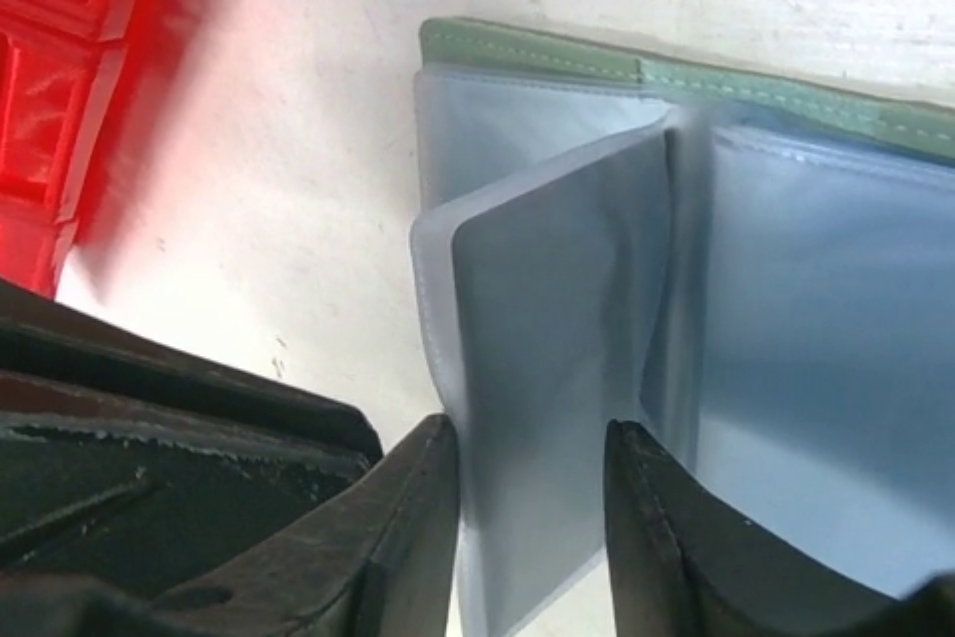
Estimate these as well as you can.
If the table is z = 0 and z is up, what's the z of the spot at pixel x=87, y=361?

9.3 centimetres.

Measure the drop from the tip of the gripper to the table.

4.3 centimetres.

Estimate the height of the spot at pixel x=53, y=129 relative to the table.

3.7 centimetres.

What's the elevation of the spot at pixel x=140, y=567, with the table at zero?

9.9 centimetres.

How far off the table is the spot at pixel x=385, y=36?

0.0 centimetres.

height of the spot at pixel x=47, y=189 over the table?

3.6 centimetres.

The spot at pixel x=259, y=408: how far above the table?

7.2 centimetres.

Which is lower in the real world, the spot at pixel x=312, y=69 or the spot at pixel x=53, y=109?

The spot at pixel x=312, y=69.

